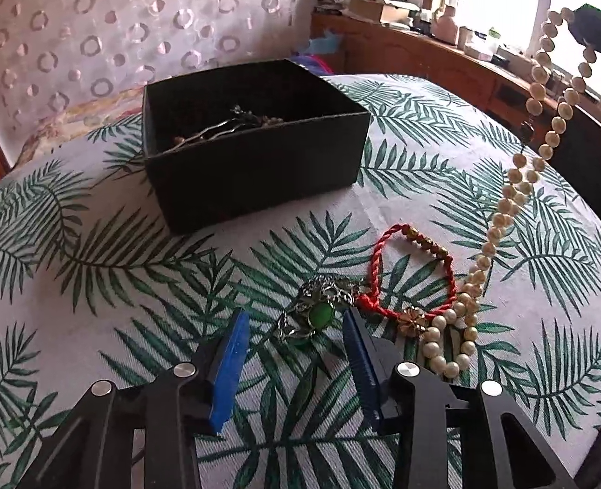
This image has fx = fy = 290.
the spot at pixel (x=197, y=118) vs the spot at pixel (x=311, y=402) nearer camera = spot at pixel (x=311, y=402)
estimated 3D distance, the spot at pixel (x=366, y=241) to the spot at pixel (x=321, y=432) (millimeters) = 107
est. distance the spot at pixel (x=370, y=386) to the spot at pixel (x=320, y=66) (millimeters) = 1480
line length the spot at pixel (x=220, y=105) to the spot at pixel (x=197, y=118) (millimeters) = 22
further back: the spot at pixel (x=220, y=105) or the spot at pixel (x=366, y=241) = spot at pixel (x=220, y=105)
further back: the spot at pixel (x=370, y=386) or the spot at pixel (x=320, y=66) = spot at pixel (x=320, y=66)
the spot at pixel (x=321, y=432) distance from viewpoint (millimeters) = 100
